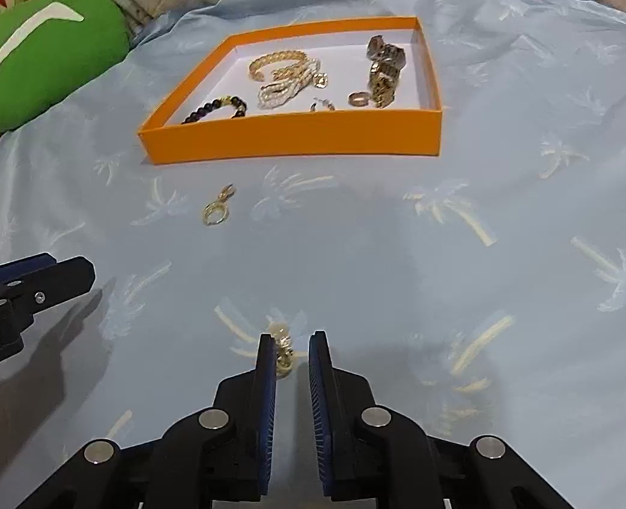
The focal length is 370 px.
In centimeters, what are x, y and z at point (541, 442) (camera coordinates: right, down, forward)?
(8.4, 6.8, 10.4)

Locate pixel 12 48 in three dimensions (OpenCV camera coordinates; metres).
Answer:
(-0.504, -0.354, 0.402)

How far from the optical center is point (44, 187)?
0.920 ft

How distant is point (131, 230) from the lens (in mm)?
213

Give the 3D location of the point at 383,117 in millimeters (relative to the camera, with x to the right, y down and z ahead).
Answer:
(41, -78, 199)

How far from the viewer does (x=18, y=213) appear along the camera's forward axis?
0.858 ft

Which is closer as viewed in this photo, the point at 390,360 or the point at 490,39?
the point at 390,360

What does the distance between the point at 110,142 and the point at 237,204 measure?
192 mm

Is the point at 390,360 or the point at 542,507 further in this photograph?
the point at 390,360

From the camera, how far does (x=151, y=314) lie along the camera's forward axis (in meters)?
0.169

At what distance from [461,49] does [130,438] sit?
39.8 cm

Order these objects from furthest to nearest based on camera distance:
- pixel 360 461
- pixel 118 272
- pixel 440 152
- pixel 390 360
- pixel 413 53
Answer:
1. pixel 413 53
2. pixel 440 152
3. pixel 118 272
4. pixel 390 360
5. pixel 360 461

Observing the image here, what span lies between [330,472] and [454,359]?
83mm

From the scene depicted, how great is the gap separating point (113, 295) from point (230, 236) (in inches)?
2.89

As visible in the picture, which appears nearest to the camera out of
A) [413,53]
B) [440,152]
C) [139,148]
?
[440,152]

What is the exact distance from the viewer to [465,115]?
9.26 inches

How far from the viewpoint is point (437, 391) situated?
12.6 cm

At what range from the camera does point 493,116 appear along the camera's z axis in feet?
0.754

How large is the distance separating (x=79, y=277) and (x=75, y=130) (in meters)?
0.298

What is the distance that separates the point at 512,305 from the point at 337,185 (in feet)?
0.374

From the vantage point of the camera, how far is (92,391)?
0.473ft

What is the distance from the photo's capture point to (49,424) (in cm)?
13.4

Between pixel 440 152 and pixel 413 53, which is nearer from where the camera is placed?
pixel 440 152
